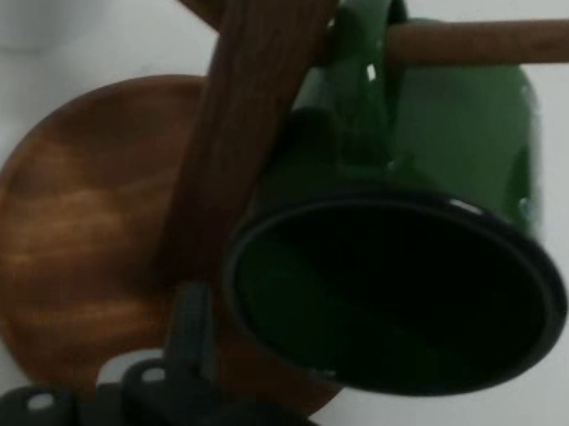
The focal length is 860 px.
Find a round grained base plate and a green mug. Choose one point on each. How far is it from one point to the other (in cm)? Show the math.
Round grained base plate: pixel (76, 210), depth ≈ 29.8 cm
Green mug: pixel (388, 265), depth ≈ 27.4 cm
Difference in the image plane ≈ 10.5 cm
Depth difference = 29.8 - 27.4 = 2.4 cm
Total distance = √(difference in the image plane² + depth difference²) = √(10.5² + 2.4²) = 10.8 cm
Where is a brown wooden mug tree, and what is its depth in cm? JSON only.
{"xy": [117, 203], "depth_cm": 30.3}
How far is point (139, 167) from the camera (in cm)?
31.1
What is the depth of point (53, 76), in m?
0.333
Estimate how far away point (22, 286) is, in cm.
28.1
